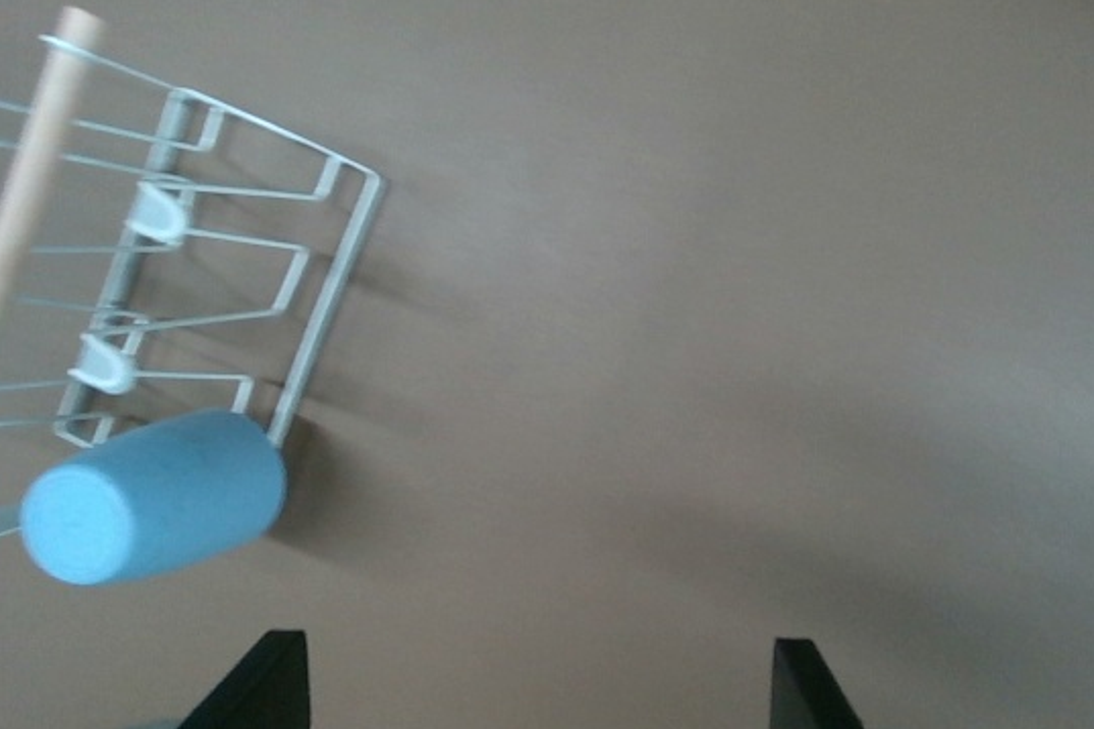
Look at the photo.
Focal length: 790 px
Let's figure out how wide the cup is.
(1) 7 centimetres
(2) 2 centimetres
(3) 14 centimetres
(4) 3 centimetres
1
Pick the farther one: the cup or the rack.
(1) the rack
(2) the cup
1
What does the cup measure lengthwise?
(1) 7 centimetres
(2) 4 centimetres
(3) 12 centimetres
3
